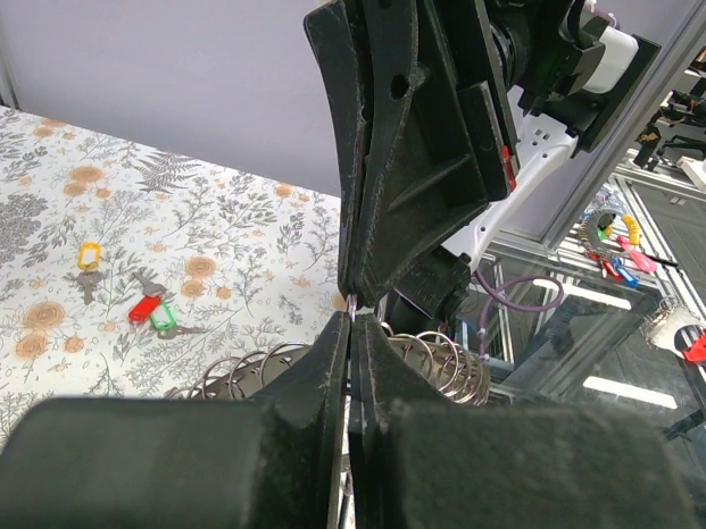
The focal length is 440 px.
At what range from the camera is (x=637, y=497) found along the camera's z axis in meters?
0.03

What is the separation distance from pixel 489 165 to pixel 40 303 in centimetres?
52.9

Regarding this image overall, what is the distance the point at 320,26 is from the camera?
177 millimetres

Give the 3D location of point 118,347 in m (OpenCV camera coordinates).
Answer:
(-0.257, 0.092, 0.486)

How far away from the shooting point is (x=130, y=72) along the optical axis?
2.436 ft

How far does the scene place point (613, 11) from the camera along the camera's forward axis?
57.5 centimetres

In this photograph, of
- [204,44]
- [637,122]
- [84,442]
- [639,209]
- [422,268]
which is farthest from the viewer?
[639,209]

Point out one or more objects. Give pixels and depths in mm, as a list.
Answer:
- yellow key (90, 257): 566 mm
- red key (141, 309): 521 mm

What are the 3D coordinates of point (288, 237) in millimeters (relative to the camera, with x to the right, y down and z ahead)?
(-98, -41, 677)

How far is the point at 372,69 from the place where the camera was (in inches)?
6.72

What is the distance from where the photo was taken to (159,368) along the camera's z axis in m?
0.48

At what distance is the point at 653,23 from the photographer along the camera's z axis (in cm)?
57.6

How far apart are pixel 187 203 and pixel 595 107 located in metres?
0.56

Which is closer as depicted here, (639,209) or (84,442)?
(84,442)

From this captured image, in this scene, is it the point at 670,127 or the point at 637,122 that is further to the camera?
the point at 670,127

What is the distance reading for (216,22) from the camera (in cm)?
67.3

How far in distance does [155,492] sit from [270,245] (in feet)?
2.09

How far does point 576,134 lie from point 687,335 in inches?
18.07
